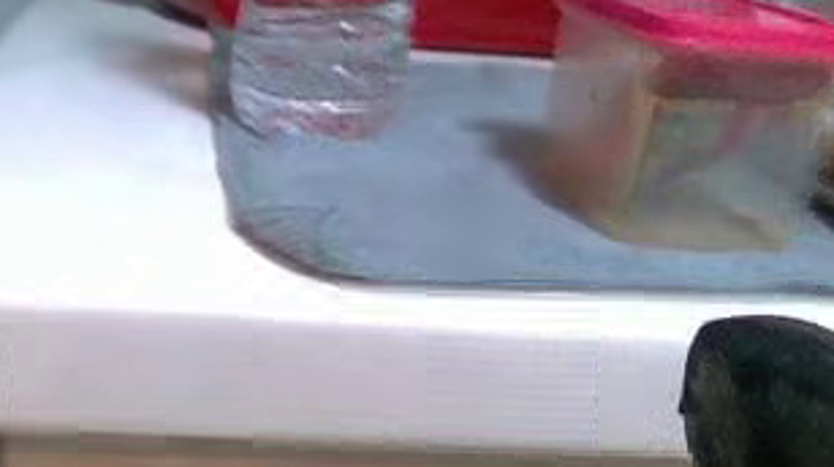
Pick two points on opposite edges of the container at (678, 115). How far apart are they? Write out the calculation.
Physical size ≈ 8.1 cm
Edges: (548, 101), (813, 130)
Size in pixels = √((813 − 548)² + (130 − 101)²) = 267 px
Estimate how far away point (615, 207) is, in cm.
31.3
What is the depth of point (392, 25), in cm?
38.5
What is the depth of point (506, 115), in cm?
44.0
